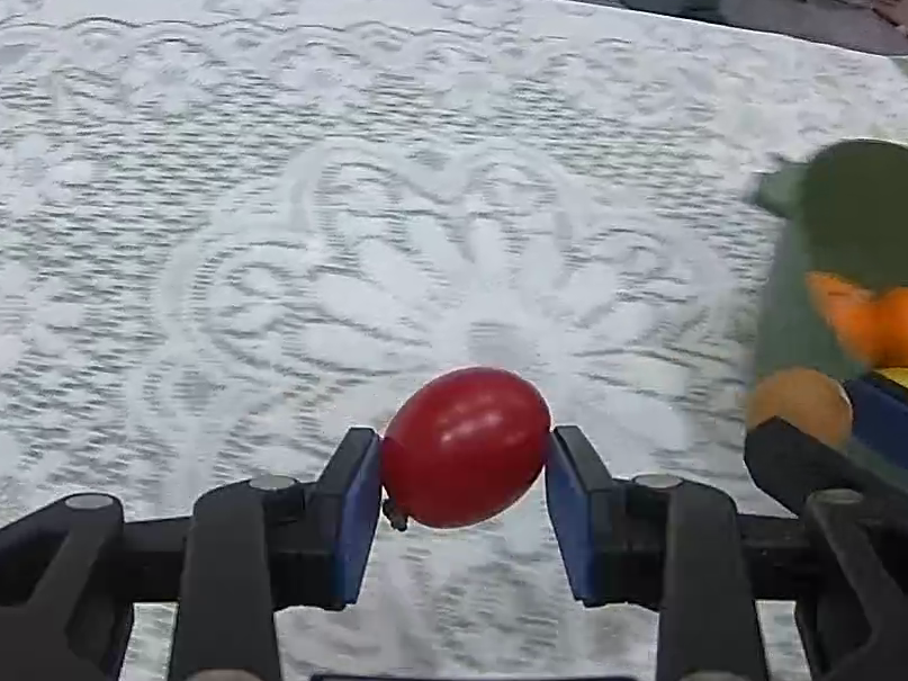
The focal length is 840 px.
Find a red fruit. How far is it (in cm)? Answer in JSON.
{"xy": [465, 449], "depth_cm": 14.5}
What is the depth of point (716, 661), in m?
0.064
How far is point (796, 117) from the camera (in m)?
0.511
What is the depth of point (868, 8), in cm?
202.5
